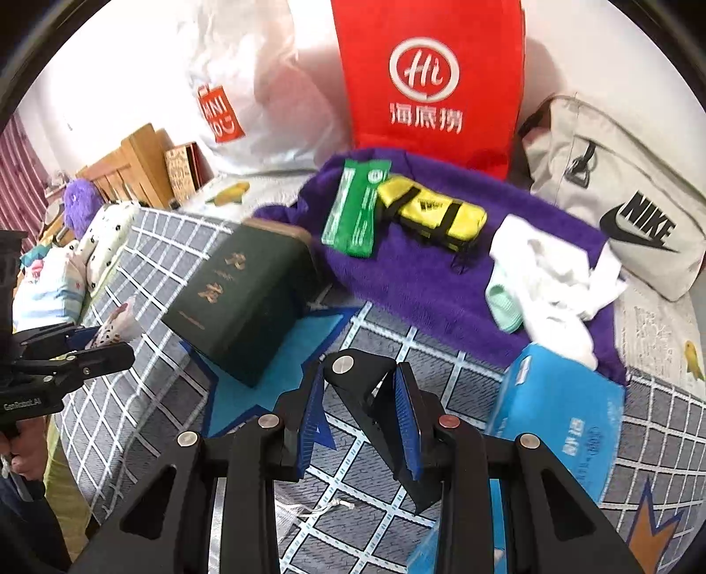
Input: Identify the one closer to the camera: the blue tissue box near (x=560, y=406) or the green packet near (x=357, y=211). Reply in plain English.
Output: The blue tissue box is the nearer one.
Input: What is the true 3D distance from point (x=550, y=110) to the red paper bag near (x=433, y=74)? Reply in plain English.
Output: Looks like 15.8 centimeters.
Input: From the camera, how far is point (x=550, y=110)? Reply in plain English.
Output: Roughly 21.4 centimeters from the viewpoint.
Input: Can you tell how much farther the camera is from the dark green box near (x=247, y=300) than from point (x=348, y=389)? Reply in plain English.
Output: It's 5.5 centimeters farther away.
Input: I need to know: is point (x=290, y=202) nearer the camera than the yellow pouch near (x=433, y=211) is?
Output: No
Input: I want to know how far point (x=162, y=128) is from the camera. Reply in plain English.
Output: 56.8 centimeters or so.
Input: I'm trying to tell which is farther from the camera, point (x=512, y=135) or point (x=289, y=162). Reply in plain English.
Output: Point (x=289, y=162) sits farther back.
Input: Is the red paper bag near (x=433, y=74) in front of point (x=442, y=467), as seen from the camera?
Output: No
